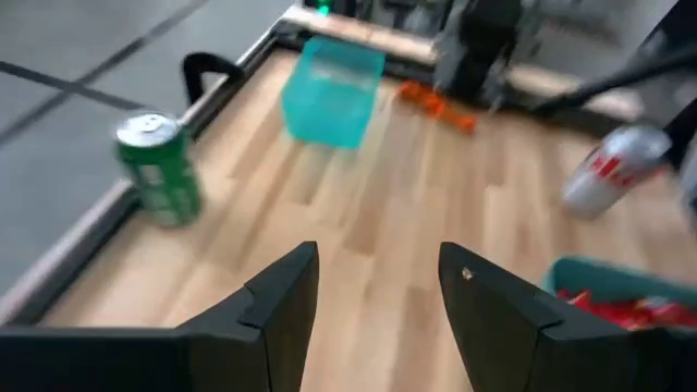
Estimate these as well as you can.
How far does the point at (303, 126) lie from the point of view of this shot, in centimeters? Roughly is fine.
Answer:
50 cm.
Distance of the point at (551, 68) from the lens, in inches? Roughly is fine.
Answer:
101 in.
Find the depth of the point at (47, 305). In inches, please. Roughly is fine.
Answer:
13 in.
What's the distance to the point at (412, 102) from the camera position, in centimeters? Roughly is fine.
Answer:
62 cm.
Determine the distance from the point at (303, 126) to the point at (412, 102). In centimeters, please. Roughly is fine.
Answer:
22 cm.
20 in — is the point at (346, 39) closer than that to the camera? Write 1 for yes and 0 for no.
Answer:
0
